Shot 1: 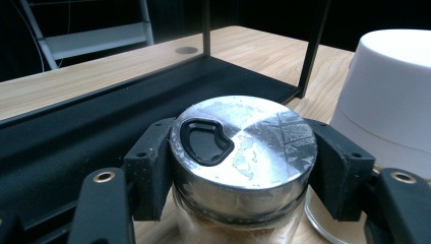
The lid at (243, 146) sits 74 mm from the camera.
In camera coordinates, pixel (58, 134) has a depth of 199 mm.
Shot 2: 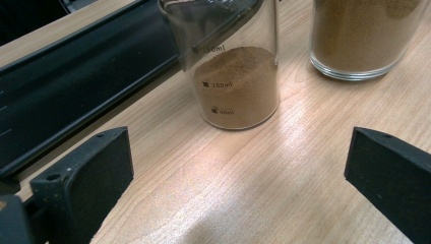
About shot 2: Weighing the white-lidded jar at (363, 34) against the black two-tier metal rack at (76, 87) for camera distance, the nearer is the white-lidded jar.
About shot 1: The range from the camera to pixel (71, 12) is 1620 mm.
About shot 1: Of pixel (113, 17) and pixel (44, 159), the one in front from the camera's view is pixel (44, 159).
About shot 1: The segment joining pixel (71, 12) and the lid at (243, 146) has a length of 2050 mm.
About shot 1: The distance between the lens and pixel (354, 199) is 70 mm.
